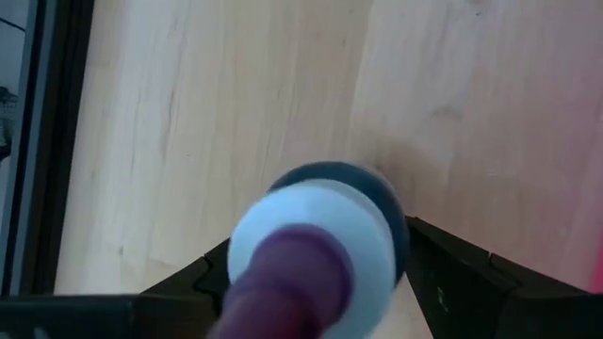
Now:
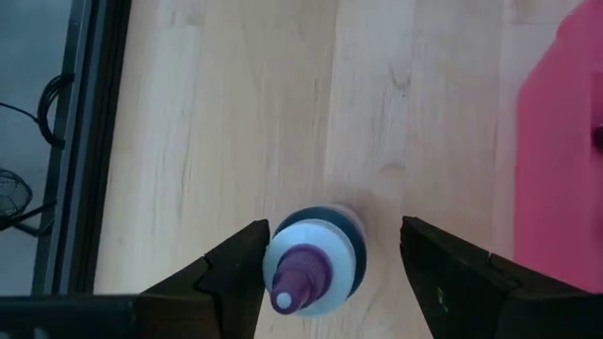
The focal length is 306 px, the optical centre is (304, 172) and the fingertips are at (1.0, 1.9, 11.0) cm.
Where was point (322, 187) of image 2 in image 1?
[346, 133]
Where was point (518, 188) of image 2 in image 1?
out of view
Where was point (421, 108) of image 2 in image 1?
[502, 30]
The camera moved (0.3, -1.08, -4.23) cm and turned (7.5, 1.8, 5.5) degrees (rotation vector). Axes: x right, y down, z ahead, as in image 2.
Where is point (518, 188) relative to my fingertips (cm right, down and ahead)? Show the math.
Same point in image 1: out of view, so can't triangulate
Depth by eye ≈ 15.4 cm
Right of the camera = (x − centre x) × depth ÷ focal length = (518 − 304) × 15.4 ÷ 306 = 10.8 cm
Down from the camera = (y − centre y) × depth ÷ focal length = (188 − 172) × 15.4 ÷ 306 = 0.8 cm
From the fingertips = (right, down, depth) − fingertips = (10.8, 0.8, 15.4) − (1.0, 1.9, 11.0) = (9.8, -1.1, 4.4) cm
Would closing now pinch that exact spot? no
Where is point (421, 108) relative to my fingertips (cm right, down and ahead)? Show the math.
Same point in image 1: (502, 30)
Lens distortion: small
With the camera's turn undone = (502, 30) rotated by (-7.5, -1.8, -5.5) degrees = (467, 62)
Shift in x = 467 − 421 = 46 px
Pixels from centre = 467 − 304 = 163 px
Depth = (focal length × move right − pixels from centre × move ahead) ÷ shift = (306 × 0.3 − 163 × (-4.23)) ÷ 46 = (91.8 − (-689.49)) ÷ 46 = 781.29 ÷ 46 = 17.0 cm
Right of the camera = (x − centre x) × depth ÷ focal length = (421 − 304) × 17.0 ÷ 306 = 6.5 cm
Down from the camera = (y − centre y) × depth ÷ focal length = (108 − 172) × 17.0 ÷ 306 = -3.6 cm
From the fingertips = (right, down, depth) − fingertips = (6.5, -3.6, 17.0) − (1.0, 1.9, 11.0) = (5.5, -5.5, 6.0) cm
Would closing now pinch that exact spot? no
